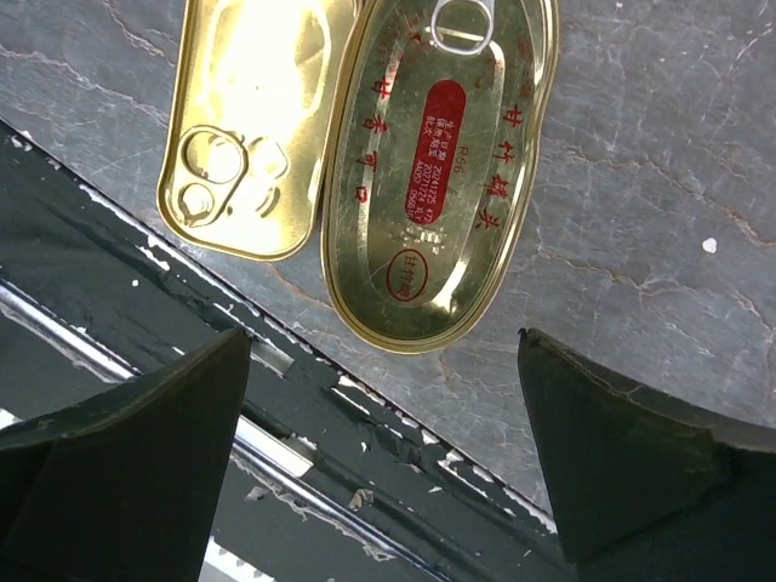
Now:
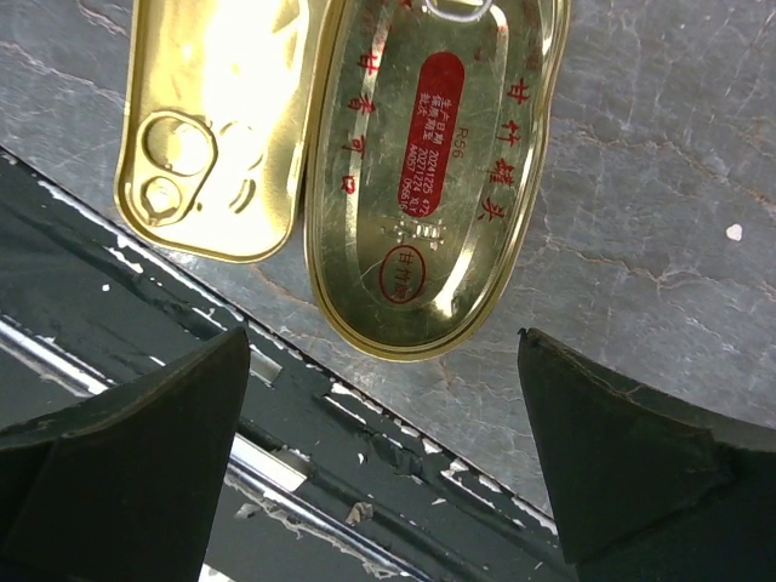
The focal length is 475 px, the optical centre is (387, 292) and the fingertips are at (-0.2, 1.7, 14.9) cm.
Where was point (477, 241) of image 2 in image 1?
[473, 247]
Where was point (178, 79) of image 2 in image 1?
[215, 99]
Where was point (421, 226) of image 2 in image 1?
[425, 232]
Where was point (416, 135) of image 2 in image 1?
[422, 152]
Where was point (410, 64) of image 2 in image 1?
[418, 90]
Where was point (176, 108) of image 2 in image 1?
[213, 124]
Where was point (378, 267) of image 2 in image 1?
[386, 268]
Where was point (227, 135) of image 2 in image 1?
[257, 149]
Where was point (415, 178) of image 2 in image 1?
[420, 190]
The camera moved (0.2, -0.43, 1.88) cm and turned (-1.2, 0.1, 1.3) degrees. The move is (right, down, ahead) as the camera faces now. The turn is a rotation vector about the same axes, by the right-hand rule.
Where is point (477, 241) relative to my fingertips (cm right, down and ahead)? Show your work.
Match in image 1: (473, 247)
Lens distortion: small
With the camera's turn undone = (473, 247) rotated by (1.2, -0.1, -1.3) degrees = (471, 235)
Shift in x = 471 − 477 = -6 px, too small to triangulate
Depth ≈ 15.4 cm
Right of the camera = (x − centre x) × depth ÷ focal length = (477 − 387) × 15.4 ÷ 475 = 2.9 cm
Down from the camera = (y − centre y) × depth ÷ focal length = (241 − 292) × 15.4 ÷ 475 = -1.7 cm
From the fingertips = (right, down, depth) − fingertips = (2.9, -1.7, 15.4) − (-0.2, 1.7, 14.9) = (3.1, -3.4, 0.5) cm
Between the fingers? no
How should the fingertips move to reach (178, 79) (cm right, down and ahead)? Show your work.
Match in image 1: (215, 99)
Lens distortion: small
With the camera's turn undone = (215, 99) rotated by (1.2, -0.1, -1.3) degrees = (208, 91)
Shift in x = 208 − 178 = 30 px
Pixels from centre = 208 − 387 = -179 px
Depth = (focal length × move right − pixels from centre × move ahead) ÷ shift = (475 × 0.2 − (-179) × 1.88) ÷ 30 = (95 − (-336.52)) ÷ 30 = 431.52 ÷ 30 = 14.4 cm
Right of the camera = (x − centre x) × depth ÷ focal length = (178 − 387) × 14.4 ÷ 475 = -6.3 cm
Down from the camera = (y − centre y) × depth ÷ focal length = (79 − 292) × 14.4 ÷ 475 = -6.5 cm
From the fingertips = (right, down, depth) − fingertips = (-6.3, -6.5, 14.4) − (-0.2, 1.7, 14.9) = (-6.1, -8.2, -0.5) cm
Between the fingers? no
